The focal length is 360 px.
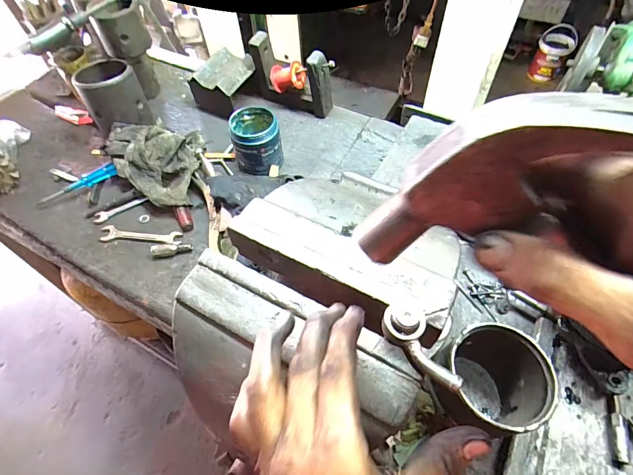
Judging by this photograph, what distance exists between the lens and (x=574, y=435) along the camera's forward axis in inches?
16.96

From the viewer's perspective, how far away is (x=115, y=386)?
130.8 centimetres

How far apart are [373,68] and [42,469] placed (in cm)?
230.6

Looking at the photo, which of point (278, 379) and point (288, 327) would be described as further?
point (288, 327)

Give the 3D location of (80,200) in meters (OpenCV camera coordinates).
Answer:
(-0.471, -0.074, 0.727)

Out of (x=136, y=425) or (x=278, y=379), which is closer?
(x=278, y=379)

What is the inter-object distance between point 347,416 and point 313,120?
725mm

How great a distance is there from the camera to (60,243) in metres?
0.666

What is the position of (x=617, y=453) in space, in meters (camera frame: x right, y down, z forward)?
(0.340, 0.244, 0.411)

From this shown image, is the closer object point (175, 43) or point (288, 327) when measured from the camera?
point (288, 327)

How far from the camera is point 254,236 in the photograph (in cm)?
31.2

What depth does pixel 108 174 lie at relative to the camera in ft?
2.371

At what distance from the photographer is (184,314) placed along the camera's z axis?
0.288 meters

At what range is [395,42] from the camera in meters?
1.842

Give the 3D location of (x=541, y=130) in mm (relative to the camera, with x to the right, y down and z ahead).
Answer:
(79, -38, 127)

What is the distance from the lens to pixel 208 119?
83.3 centimetres

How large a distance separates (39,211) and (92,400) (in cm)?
95.3

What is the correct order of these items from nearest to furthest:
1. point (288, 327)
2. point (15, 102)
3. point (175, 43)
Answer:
1. point (288, 327)
2. point (15, 102)
3. point (175, 43)

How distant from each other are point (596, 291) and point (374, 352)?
15.0 cm

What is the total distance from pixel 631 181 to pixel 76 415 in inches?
65.45

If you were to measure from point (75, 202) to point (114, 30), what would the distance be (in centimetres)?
33.2

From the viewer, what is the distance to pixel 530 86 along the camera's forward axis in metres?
2.318

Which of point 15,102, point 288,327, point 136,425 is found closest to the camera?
point 288,327
